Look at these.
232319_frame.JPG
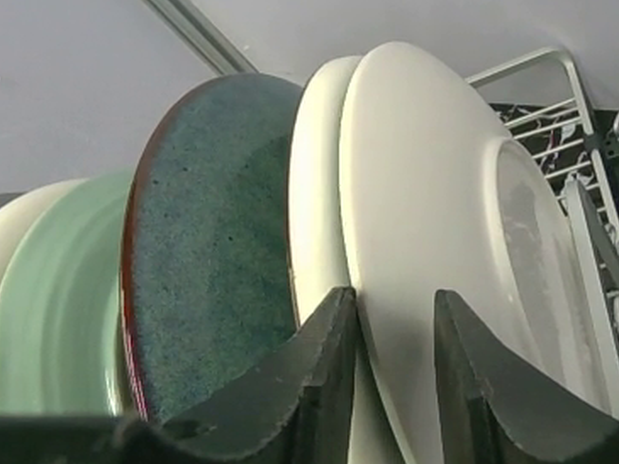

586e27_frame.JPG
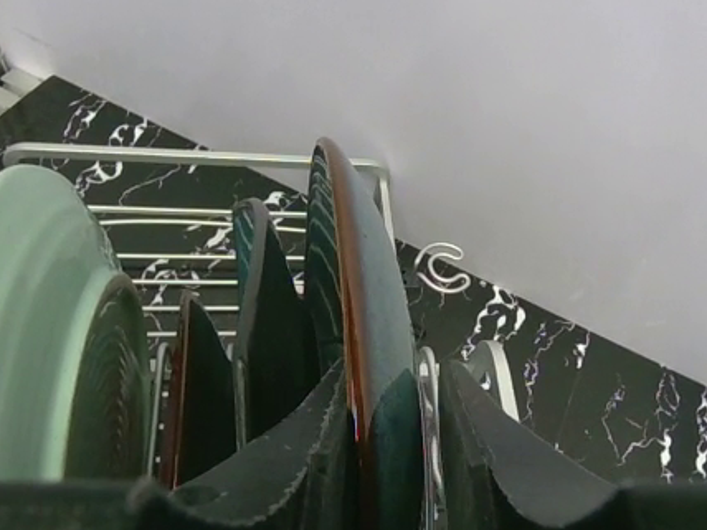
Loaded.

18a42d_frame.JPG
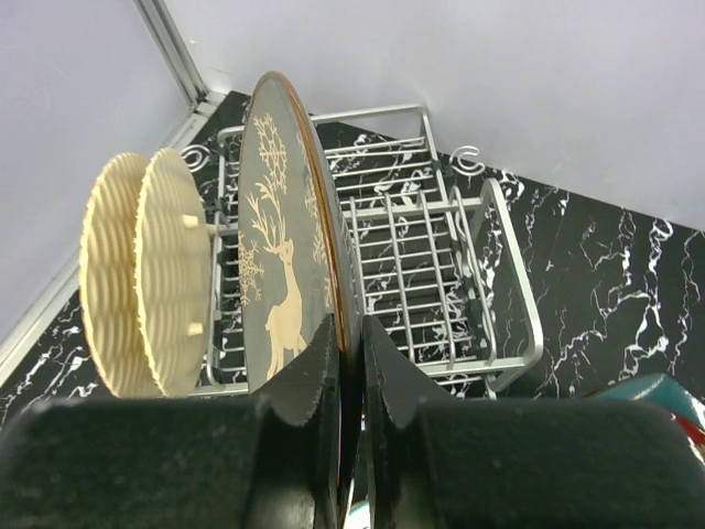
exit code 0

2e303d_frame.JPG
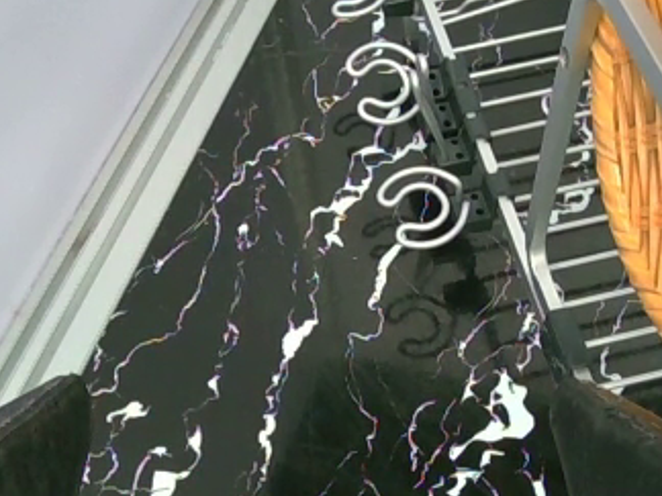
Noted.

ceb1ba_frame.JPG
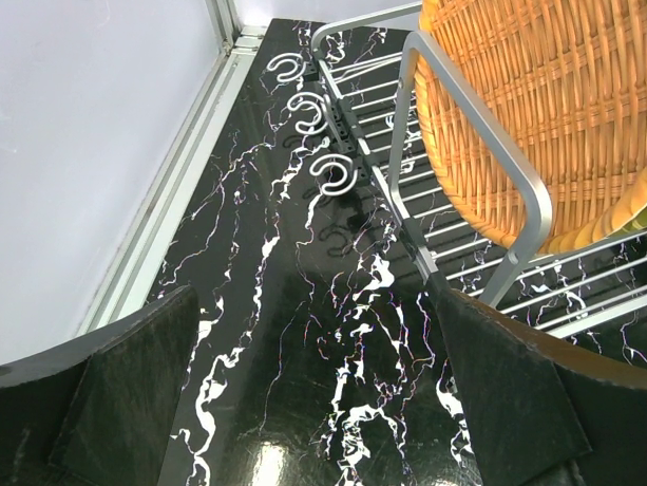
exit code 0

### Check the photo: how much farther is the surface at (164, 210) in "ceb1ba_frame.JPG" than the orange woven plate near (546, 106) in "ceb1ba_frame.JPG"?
Around 0.319 m, I think.

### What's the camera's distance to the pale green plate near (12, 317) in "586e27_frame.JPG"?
0.147 m.

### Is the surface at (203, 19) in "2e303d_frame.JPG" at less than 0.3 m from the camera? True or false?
false

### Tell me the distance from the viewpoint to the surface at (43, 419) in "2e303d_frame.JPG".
About 0.122 m.

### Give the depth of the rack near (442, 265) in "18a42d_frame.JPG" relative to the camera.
Around 0.589 m.

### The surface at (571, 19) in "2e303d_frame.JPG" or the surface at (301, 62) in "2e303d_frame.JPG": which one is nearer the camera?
Going with the surface at (571, 19) in "2e303d_frame.JPG".

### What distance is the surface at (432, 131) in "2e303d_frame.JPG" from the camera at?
I'd say 0.487 m.

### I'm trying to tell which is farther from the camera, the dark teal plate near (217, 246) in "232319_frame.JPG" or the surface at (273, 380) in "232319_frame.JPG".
The dark teal plate near (217, 246) in "232319_frame.JPG" is farther.

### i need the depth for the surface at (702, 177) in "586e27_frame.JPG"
I'd estimate 0.427 m.

